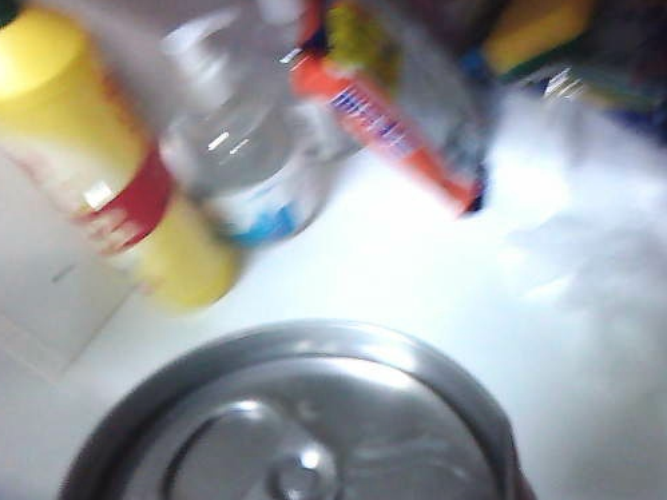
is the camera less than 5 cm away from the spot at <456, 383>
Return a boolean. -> False
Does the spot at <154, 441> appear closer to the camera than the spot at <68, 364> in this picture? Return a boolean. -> True
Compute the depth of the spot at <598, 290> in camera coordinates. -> Somewhere near 34.1 cm.
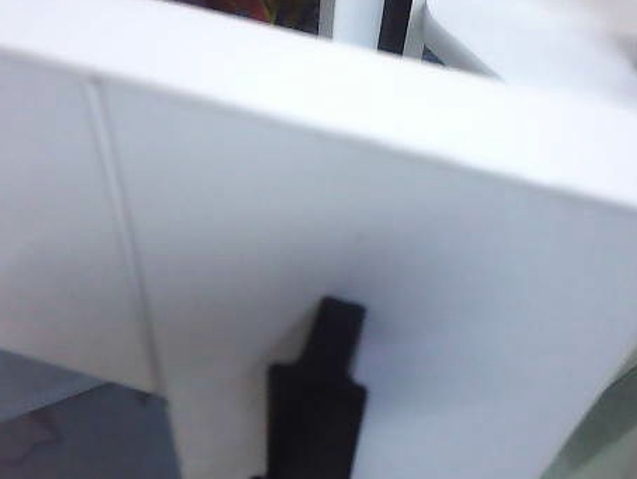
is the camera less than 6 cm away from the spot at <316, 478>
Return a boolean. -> False
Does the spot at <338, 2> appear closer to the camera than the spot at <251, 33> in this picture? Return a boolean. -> False
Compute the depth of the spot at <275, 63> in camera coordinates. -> Somewhere near 9.3 cm.
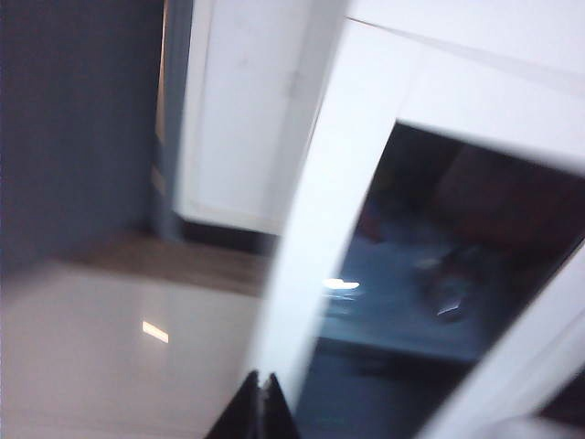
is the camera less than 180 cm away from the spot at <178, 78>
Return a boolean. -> True
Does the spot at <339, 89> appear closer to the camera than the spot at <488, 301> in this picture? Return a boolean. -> True
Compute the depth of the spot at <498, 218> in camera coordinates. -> Somewhere near 49.9 cm.
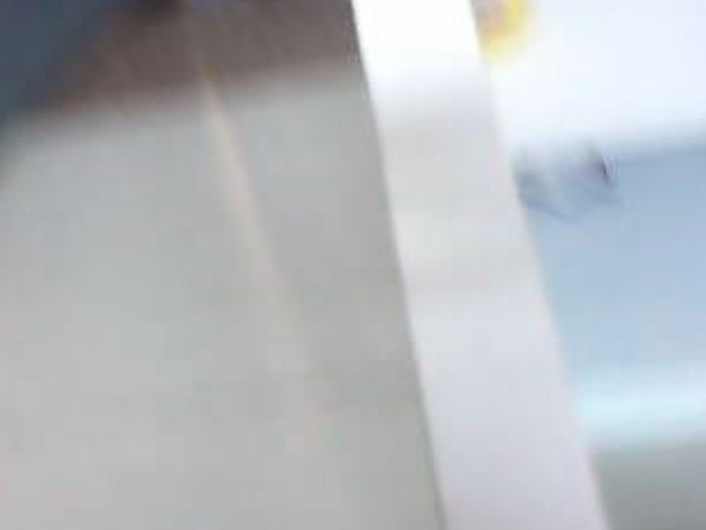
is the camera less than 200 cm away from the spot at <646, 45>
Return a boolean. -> True
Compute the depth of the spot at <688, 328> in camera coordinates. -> Somewhere near 97.7 cm.
